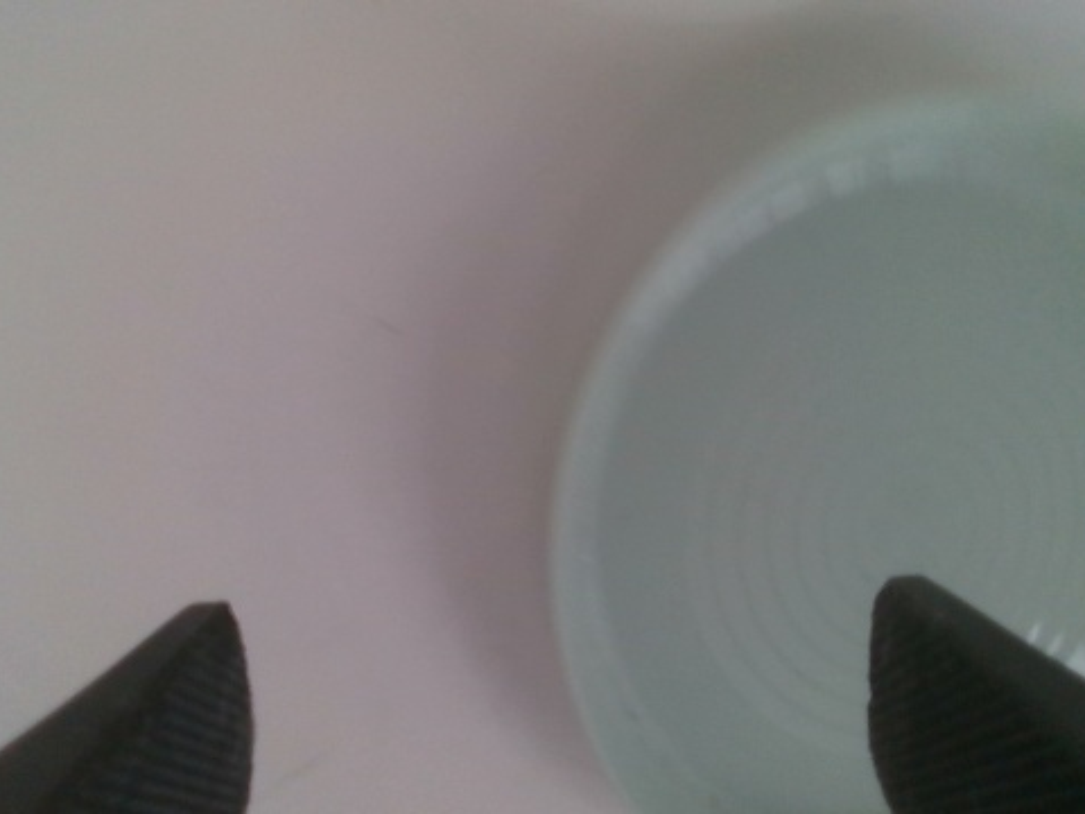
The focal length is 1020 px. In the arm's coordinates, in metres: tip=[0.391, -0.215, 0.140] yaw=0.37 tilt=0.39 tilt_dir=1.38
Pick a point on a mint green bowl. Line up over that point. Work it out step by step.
Mint green bowl: at (923, 430)
Going straight down, the gripper lands at: (459, 521)
Gap right in the picture ≈ 0.107 m
Gap up in the picture ≈ 0.014 m
Picture right, in the arm's axes = (cos(yaw), sin(yaw)) = (cos(0.37), sin(0.37)) = (0.932, 0.362)
Picture up, in the arm's axes = (-sin(yaw), cos(yaw)) = (-0.362, 0.932)
Move = gap right × picture right + gap up × picture up = 0.107 × (0.932, 0.362) + 0.014 × (-0.362, 0.932) = (0.095, 0.052) m
Target = tip + move = (0.391, -0.215) + (0.095, 0.052) = (0.486, -0.163) m
Length of the move = √(0.095² + 0.052²) = 0.108 m
Already lined up (within 0.02 m)? 0.108 ≥ 0.02, so no
